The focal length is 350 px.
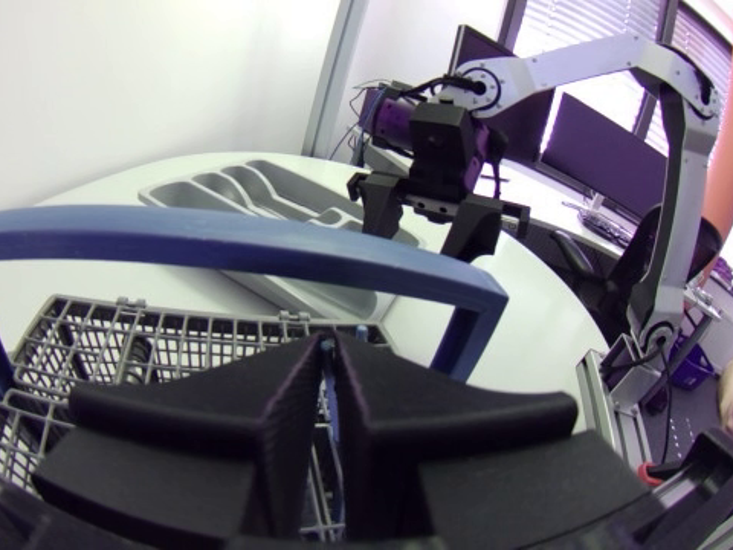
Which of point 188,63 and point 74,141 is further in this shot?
point 188,63

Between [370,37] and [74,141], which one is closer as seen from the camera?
[74,141]

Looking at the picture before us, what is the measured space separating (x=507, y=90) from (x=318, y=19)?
1.01 m

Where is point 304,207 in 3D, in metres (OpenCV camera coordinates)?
(-0.111, -0.123, 0.610)

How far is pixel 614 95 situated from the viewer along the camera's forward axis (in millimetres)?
1697

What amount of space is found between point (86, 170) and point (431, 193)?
2.034ft

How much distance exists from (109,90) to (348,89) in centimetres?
107.8

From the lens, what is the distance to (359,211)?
57.5 cm

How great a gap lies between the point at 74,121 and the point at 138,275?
357 mm

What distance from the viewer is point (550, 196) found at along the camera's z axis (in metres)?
1.55

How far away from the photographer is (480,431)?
0.130 feet

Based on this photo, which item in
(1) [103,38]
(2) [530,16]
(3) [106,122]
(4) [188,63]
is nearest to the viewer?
(1) [103,38]

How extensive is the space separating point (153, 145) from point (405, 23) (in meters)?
1.80

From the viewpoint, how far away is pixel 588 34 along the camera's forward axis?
5.187ft

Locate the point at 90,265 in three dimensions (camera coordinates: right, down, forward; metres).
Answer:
(-0.332, -0.005, 0.322)

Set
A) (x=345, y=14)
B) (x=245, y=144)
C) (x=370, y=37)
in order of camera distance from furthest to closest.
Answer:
1. (x=370, y=37)
2. (x=245, y=144)
3. (x=345, y=14)

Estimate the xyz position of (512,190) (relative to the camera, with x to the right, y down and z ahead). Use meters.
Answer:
(0.613, -0.340, 1.323)

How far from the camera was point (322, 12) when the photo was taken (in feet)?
3.09

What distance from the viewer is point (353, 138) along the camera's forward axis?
1.41 m

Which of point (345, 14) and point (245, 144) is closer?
point (345, 14)

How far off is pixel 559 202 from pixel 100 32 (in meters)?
1.82

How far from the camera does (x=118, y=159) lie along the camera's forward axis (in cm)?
53.9

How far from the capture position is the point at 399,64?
1.84m
